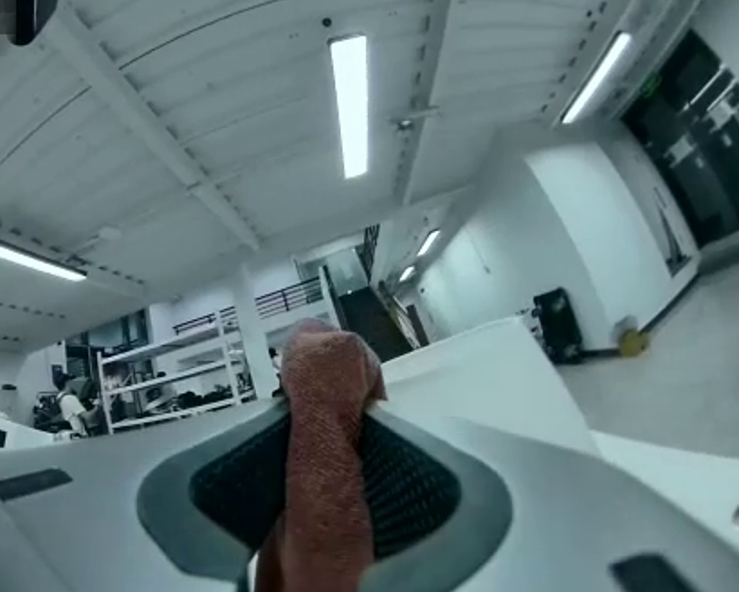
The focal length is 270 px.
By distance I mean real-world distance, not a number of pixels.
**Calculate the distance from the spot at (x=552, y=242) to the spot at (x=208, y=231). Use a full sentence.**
The distance of the spot at (x=552, y=242) from the spot at (x=208, y=231) is about 13.1 ft.

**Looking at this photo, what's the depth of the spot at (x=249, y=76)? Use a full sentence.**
The spot at (x=249, y=76) lies at roughly 4.4 ft from the camera.

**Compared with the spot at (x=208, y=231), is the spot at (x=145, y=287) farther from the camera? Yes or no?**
yes

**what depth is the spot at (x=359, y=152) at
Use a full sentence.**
From the lens, the spot at (x=359, y=152) is about 6.2 ft away.

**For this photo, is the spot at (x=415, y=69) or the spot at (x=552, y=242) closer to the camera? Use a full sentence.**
The spot at (x=415, y=69) and the spot at (x=552, y=242) differ in depth, and the closer of them is the spot at (x=415, y=69).

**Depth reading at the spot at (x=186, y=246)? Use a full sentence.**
The spot at (x=186, y=246) has a depth from the camera of 9.4 ft.

